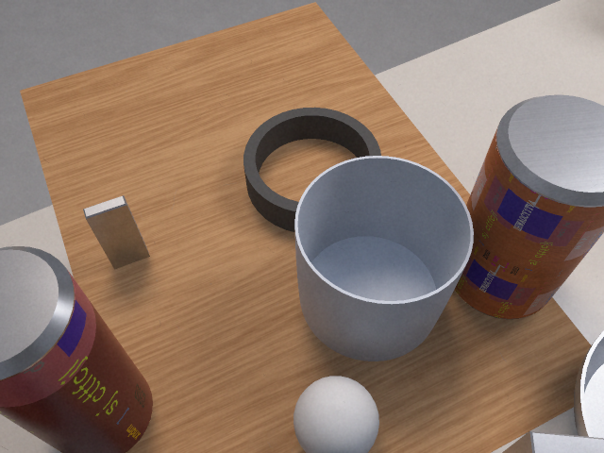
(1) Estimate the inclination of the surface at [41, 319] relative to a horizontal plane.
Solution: 0 deg.
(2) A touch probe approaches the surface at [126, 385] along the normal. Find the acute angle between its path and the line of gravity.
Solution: 90 deg.
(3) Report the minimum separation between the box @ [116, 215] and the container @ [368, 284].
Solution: 96 mm.
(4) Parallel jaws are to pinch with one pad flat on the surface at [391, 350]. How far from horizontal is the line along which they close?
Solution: 2 deg.
